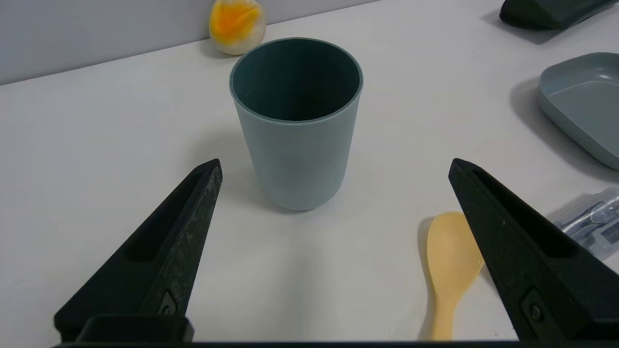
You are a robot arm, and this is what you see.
(1) What distance is the spot at pixel <160, 319> from the camera at? No need to be exact. Spell it out.
Solution: Fifty-nine millimetres
(2) quick check: the spot at pixel <498, 235> or the spot at pixel <330, 230> closer to cam?
Solution: The spot at pixel <498, 235>
(3) Along the viewing direction, how far away is the spot at pixel <208, 79>? No need to be exact. Spell it out.
Solution: Three hundred thirty-three millimetres
(4) Give the depth of the spot at pixel <346, 247> relative to the camera. No need to be exact. Spell it out.
Solution: Two hundred twenty-six millimetres
(5) Which has the lower depth value, the spot at pixel <498, 42> or the spot at pixel <405, 333>?
Solution: The spot at pixel <405, 333>
(6) Please give distance of the spot at pixel <208, 79> from the spot at pixel <330, 230>. No need to be exact. Spell it out.
Solution: Two hundred fourteen millimetres
